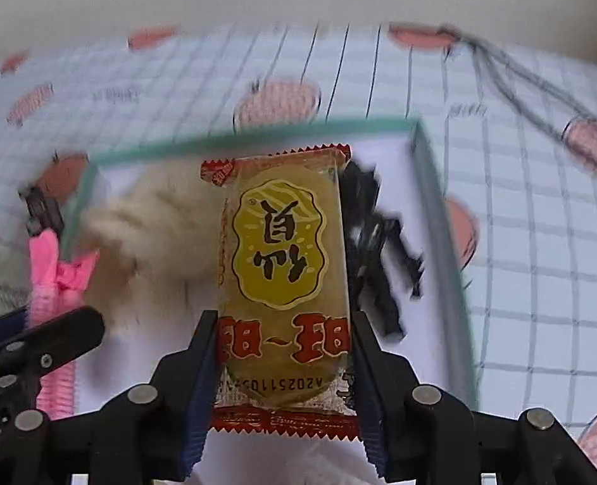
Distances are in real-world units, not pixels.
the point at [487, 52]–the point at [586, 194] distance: 15.4 centimeters
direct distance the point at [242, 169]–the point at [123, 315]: 11.3 centimeters
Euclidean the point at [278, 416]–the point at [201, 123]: 24.3 centimeters
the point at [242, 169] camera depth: 14.0 centimeters
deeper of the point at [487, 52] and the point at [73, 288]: the point at [487, 52]
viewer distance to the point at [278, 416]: 10.4 centimeters
